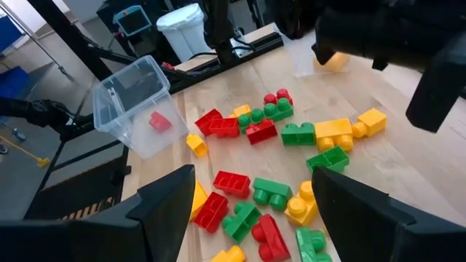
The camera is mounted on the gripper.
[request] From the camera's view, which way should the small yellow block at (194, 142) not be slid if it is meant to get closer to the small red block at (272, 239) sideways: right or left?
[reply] left
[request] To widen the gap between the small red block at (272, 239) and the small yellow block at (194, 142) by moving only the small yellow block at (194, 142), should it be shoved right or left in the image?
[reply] left
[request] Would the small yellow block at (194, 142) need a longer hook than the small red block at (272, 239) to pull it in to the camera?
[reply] yes
